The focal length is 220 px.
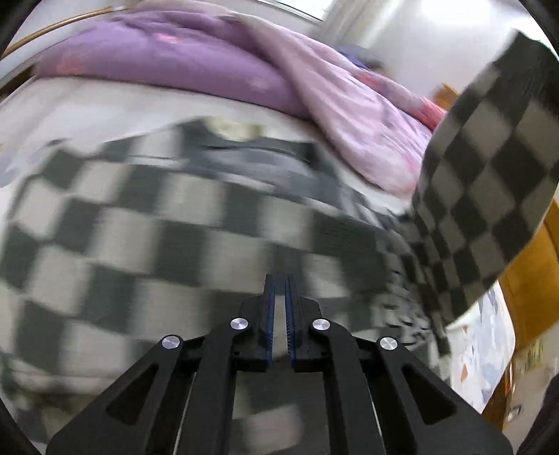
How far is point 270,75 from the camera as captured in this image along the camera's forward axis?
1.329ft

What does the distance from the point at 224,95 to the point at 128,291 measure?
0.436 meters

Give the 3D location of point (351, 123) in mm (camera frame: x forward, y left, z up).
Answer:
(436, -164, 236)

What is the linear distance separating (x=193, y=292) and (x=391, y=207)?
18.64 inches

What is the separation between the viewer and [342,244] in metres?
0.208

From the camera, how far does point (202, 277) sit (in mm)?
137

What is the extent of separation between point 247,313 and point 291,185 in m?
0.176

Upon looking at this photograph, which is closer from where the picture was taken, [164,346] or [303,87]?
[164,346]

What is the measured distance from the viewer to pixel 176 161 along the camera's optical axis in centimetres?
18.9

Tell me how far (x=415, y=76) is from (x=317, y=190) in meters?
2.239

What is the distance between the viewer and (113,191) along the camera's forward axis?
14.3 centimetres

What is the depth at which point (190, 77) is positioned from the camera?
1.129ft

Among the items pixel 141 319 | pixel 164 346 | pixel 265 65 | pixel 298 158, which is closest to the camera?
pixel 164 346

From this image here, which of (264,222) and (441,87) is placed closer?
(264,222)

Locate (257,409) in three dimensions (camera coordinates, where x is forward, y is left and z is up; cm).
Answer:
(11.7, 1.7, -13.3)

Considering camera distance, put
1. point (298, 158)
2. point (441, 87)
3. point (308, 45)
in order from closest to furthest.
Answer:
point (298, 158)
point (308, 45)
point (441, 87)

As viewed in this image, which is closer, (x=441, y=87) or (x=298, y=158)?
(x=298, y=158)

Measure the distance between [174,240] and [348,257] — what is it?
157 mm

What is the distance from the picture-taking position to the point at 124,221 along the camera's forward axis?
0.135 m

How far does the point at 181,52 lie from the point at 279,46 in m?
0.234

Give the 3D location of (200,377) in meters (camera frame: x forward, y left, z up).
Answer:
(0.050, 0.023, -0.044)

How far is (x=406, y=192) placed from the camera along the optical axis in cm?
52.0

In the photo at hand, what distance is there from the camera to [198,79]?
35.3cm
